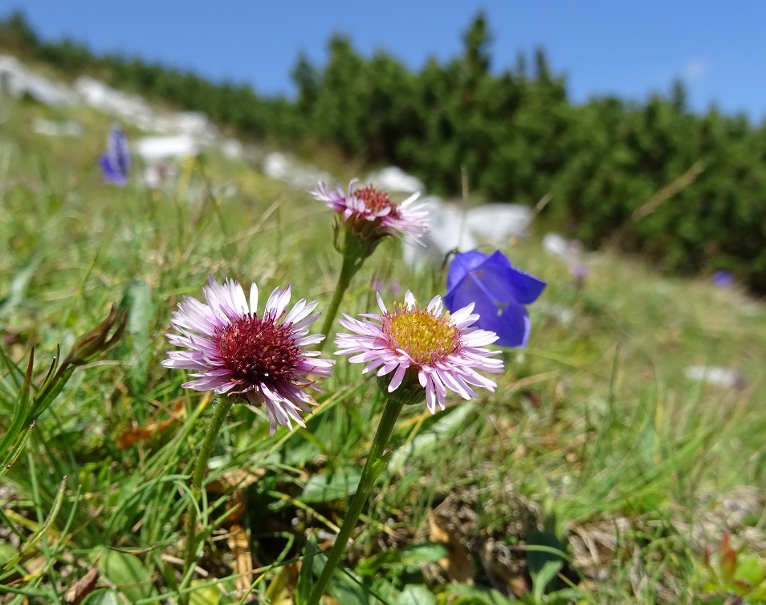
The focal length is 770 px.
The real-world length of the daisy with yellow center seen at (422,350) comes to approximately 0.03 m.
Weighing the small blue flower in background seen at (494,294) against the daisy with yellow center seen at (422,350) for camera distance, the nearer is the daisy with yellow center.
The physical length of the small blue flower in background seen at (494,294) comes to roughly 0.02 m.
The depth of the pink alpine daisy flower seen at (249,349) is 0.12 m.
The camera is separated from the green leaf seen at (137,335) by 0.18 m.
